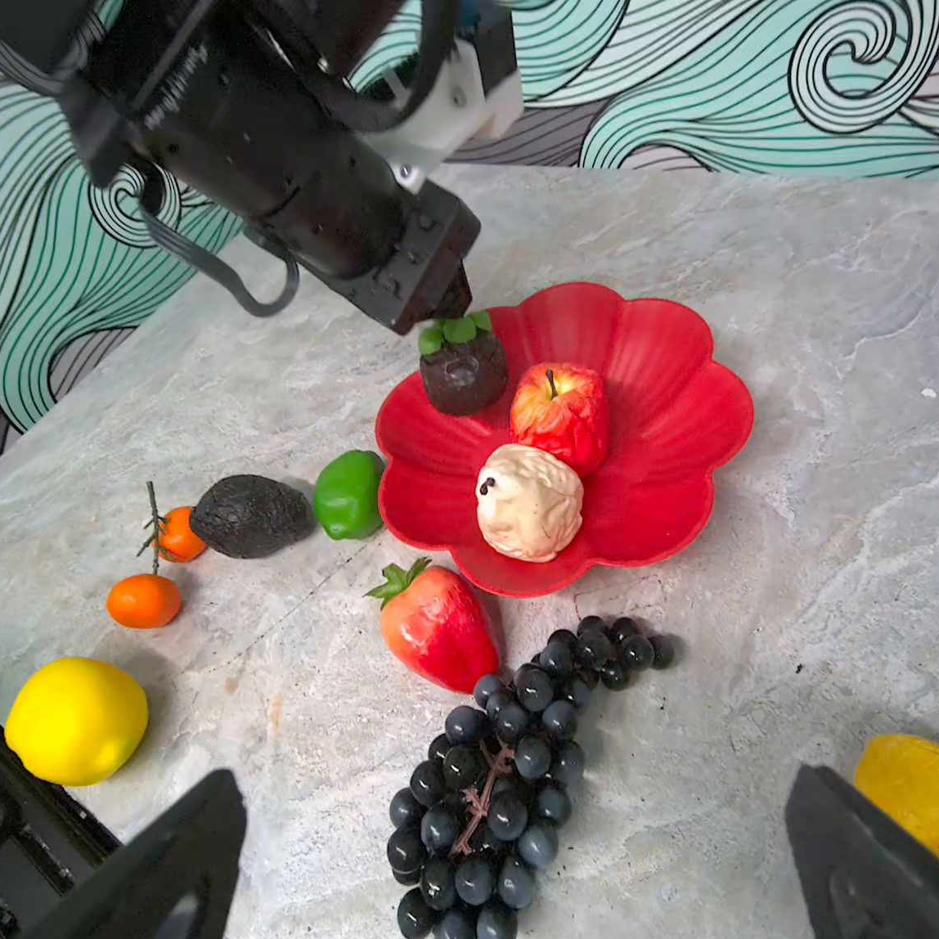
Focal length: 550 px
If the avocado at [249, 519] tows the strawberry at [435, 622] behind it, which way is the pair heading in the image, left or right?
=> left
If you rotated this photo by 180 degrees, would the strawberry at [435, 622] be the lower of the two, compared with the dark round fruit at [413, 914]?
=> yes
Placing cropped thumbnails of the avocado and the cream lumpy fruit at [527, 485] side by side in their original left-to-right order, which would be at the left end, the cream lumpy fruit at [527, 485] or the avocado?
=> the avocado
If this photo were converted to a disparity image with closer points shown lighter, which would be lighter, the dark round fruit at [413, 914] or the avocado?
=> the dark round fruit
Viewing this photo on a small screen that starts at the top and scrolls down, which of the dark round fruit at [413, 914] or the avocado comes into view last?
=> the dark round fruit
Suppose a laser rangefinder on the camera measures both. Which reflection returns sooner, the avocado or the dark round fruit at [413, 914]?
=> the dark round fruit
